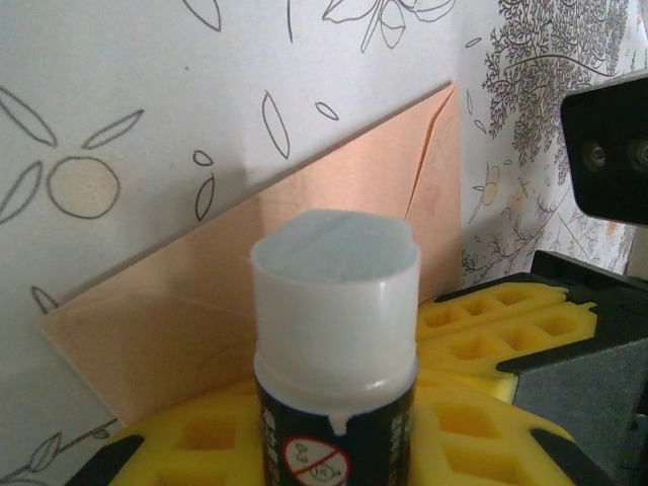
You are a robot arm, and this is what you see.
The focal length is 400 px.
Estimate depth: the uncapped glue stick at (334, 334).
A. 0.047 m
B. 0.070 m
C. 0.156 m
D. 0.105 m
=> A. 0.047 m
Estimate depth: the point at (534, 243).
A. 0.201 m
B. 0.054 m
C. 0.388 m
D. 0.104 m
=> A. 0.201 m
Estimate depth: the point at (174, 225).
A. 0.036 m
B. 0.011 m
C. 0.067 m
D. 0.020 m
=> C. 0.067 m
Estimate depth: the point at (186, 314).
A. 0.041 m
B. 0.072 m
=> B. 0.072 m
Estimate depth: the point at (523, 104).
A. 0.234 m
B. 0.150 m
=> B. 0.150 m
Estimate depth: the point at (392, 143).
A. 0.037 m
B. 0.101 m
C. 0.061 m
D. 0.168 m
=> B. 0.101 m
